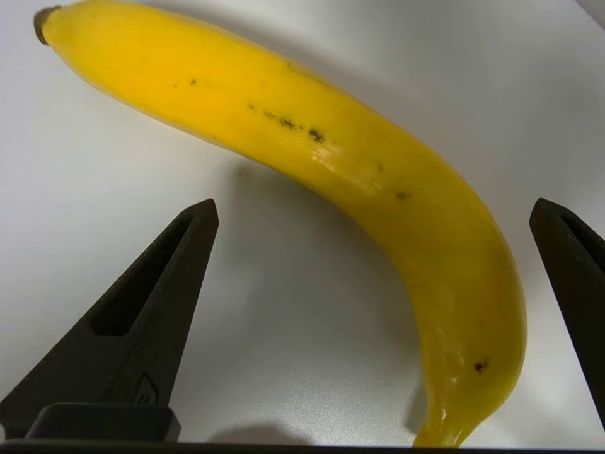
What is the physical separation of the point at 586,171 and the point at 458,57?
0.07 m

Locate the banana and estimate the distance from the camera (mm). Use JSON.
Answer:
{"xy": [334, 164], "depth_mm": 118}

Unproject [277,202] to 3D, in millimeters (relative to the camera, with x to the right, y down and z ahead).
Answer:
(-9, -9, 161)

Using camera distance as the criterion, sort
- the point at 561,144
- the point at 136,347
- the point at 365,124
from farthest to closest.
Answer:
1. the point at 561,144
2. the point at 365,124
3. the point at 136,347

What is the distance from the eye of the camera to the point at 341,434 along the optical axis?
16.0cm

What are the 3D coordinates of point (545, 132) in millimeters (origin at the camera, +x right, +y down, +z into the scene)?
(97, -38, 155)

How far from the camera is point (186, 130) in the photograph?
133 mm

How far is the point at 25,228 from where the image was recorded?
0.17 meters

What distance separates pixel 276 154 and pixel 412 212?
4.3cm

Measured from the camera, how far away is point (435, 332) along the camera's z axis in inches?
4.78

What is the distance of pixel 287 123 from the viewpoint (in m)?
0.12

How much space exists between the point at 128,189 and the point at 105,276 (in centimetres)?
3.5

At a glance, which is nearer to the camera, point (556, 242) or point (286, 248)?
point (556, 242)

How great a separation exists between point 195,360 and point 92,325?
92 mm

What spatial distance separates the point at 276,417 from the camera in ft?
0.53

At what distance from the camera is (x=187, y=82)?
0.12 meters

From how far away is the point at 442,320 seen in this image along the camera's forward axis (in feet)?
0.39
